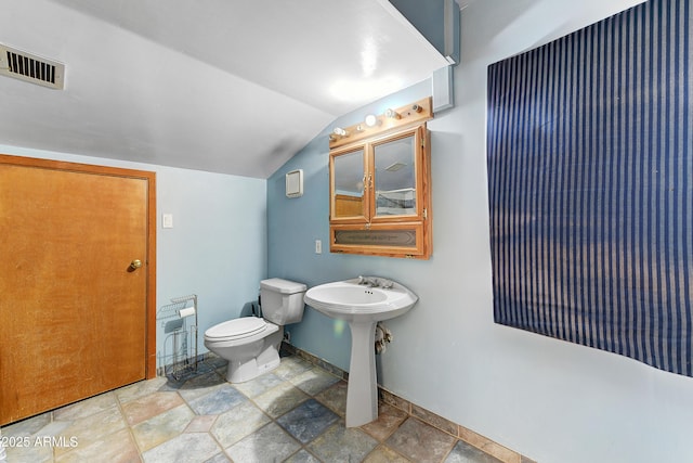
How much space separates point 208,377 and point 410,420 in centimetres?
158

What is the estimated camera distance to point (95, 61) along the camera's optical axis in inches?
52.6

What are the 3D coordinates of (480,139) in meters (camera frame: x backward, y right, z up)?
(-1.42, 0.70, 0.48)

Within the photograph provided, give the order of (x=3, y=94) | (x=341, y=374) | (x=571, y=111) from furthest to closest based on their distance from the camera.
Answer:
(x=341, y=374) > (x=3, y=94) > (x=571, y=111)

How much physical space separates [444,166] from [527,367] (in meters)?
1.10

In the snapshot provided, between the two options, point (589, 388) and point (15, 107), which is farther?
point (15, 107)

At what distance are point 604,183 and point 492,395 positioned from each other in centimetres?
112

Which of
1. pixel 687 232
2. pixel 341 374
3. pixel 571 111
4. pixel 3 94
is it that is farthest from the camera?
pixel 341 374

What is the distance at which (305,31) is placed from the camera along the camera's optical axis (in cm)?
131

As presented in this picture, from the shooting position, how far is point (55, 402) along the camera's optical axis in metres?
1.79

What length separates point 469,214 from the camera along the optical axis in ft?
4.81

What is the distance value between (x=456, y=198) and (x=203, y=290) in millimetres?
2233

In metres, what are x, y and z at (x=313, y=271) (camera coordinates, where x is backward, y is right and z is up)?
(-2.37, -0.29, -0.35)

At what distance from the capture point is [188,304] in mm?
2377

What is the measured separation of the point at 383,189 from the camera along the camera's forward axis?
1802 mm

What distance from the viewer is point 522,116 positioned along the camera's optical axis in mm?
1214

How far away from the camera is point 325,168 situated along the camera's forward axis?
226 cm

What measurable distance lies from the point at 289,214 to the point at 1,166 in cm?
183

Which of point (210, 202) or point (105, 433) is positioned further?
point (210, 202)

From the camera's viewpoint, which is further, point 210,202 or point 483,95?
point 210,202

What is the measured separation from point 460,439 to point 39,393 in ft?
8.58

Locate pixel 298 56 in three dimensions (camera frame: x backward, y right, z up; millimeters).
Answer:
(-1477, -262, 946)

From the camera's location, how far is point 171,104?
5.57 ft
